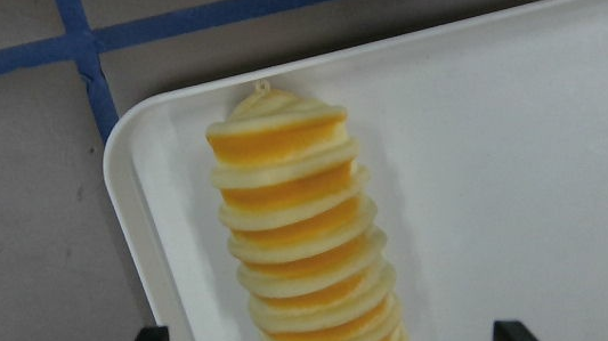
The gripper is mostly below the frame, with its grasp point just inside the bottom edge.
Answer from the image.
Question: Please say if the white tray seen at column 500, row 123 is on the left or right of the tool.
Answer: right

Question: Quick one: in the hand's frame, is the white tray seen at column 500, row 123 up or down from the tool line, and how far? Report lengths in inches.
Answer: up by 2.4 in

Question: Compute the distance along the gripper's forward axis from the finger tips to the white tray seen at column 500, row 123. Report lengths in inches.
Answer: around 3.5 in

